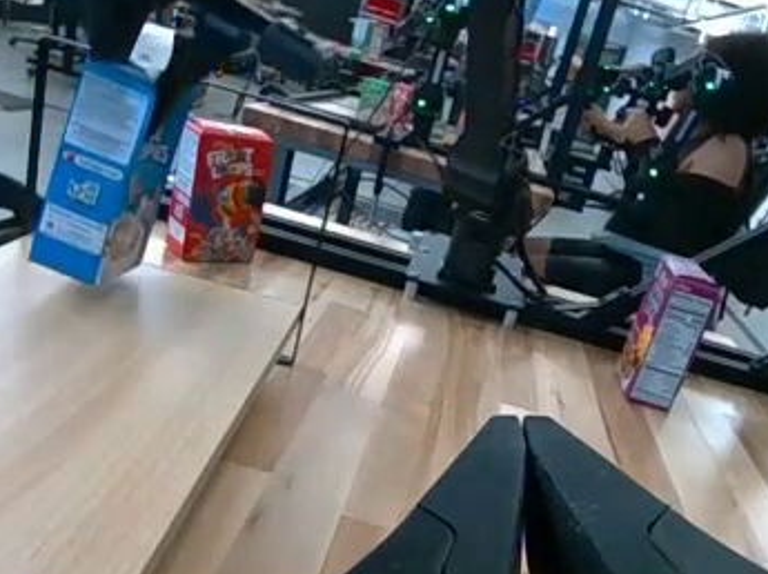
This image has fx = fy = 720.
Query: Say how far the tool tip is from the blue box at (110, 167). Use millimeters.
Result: 381 mm.
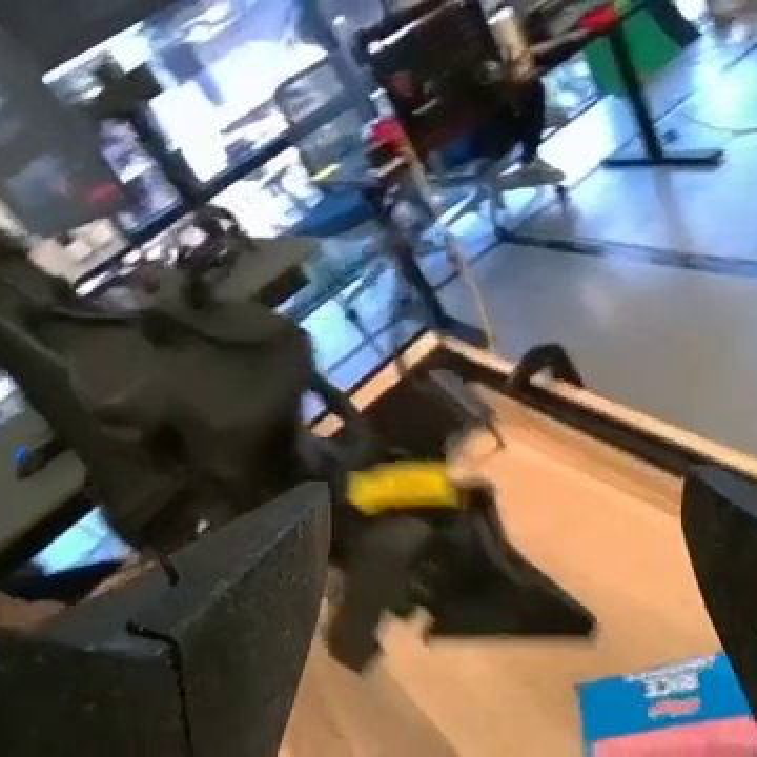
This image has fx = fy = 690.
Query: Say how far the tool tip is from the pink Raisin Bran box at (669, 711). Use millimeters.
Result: 307 mm.
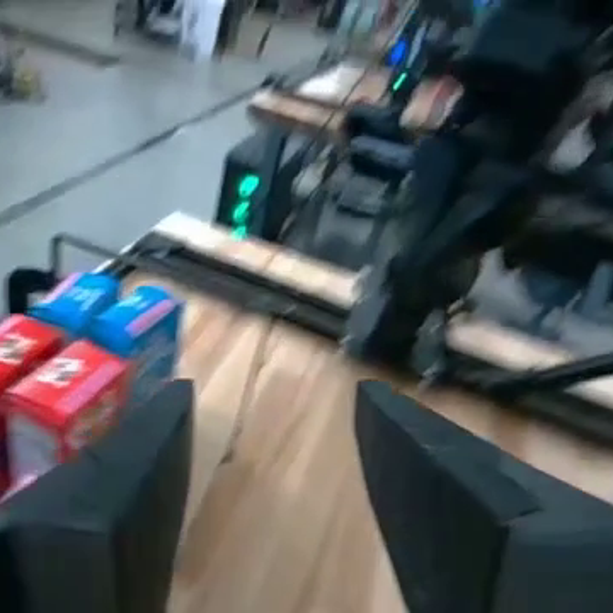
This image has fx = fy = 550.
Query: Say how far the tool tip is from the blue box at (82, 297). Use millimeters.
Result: 343 mm.
